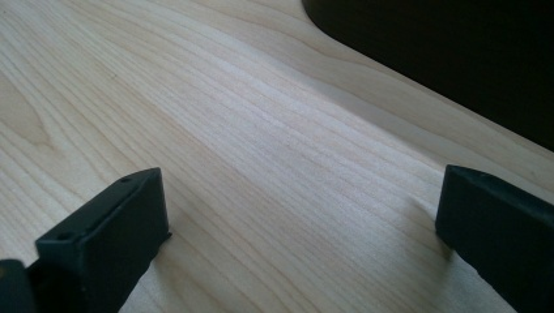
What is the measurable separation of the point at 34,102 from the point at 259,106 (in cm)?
9.5

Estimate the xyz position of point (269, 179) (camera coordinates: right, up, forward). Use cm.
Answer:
(-0.2, -0.8, 10.4)

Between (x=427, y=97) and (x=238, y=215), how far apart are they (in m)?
0.09

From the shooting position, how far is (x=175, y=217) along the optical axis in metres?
0.10

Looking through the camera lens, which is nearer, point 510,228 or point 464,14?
point 510,228

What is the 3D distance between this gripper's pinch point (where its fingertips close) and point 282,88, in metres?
0.04

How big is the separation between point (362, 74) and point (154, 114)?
9.1 centimetres

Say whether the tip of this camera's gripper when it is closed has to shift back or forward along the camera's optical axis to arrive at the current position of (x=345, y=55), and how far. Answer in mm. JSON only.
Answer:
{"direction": "forward", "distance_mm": 20}

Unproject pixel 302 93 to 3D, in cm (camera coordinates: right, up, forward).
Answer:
(1.1, 2.7, 12.2)

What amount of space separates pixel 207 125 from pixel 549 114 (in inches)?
4.93

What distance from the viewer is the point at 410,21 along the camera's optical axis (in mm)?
107

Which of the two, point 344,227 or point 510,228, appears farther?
point 344,227

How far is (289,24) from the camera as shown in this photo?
5.60 inches

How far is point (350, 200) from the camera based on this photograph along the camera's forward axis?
0.329 ft

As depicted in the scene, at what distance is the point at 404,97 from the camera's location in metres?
0.12

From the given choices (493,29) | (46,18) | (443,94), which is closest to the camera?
(493,29)

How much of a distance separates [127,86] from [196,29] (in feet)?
0.15

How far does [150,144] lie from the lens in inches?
4.35

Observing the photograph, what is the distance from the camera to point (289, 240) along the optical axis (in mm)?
94

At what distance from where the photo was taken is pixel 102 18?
5.66 inches

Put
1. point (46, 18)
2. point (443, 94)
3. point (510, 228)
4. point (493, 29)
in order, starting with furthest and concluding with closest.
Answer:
1. point (46, 18)
2. point (443, 94)
3. point (493, 29)
4. point (510, 228)

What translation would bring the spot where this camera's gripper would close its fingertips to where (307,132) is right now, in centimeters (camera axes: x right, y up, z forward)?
(0.4, 1.6, 0.1)

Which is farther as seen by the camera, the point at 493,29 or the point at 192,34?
the point at 192,34

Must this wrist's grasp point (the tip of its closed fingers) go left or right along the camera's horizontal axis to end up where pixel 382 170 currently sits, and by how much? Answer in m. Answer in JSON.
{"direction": "right", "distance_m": 0.030}

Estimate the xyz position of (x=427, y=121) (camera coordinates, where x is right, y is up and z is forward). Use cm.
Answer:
(6.2, 1.4, 11.5)

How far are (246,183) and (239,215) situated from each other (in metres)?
0.01

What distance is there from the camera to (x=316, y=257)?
9.1 cm
